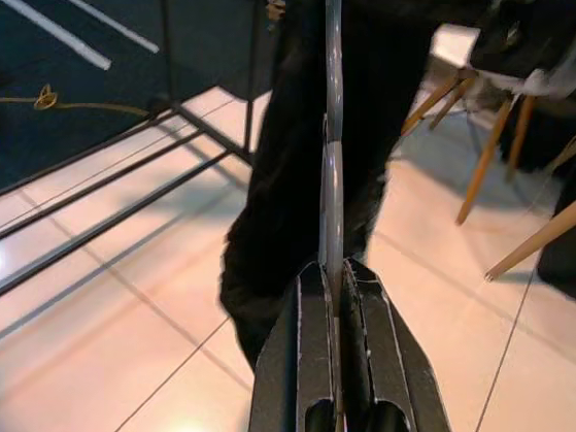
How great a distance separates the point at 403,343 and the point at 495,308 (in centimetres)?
120.8

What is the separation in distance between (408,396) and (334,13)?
0.345 ft

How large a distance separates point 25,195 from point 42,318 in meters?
0.33

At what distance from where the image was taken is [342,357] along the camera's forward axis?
3.07 inches

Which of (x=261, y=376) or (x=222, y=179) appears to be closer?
(x=261, y=376)

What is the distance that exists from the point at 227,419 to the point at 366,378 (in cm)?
84.7

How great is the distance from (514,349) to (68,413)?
1.02 metres

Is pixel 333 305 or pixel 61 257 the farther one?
pixel 61 257

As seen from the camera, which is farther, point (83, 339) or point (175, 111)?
point (175, 111)

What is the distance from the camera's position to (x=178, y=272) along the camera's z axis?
3.263 feet

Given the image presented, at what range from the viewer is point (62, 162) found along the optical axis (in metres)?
1.09

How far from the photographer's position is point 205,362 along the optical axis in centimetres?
87.8

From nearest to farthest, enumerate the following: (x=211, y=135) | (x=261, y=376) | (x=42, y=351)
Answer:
(x=261, y=376), (x=42, y=351), (x=211, y=135)

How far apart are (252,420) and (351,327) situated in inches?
0.98

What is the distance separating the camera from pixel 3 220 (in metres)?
0.96

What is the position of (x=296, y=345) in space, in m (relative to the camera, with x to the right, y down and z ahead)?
(0.001, 0.023, 0.073)

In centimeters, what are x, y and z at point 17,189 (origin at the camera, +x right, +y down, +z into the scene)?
(-65.4, -6.4, 102.2)

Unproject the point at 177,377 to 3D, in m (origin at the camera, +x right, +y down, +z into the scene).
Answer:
(-0.224, 0.329, 0.848)

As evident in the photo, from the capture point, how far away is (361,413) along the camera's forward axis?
0.07 metres

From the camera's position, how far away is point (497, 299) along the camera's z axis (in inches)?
45.05

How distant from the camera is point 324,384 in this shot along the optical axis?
6.6 cm

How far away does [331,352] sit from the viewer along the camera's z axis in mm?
72

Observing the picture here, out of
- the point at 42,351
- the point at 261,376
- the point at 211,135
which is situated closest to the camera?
the point at 261,376
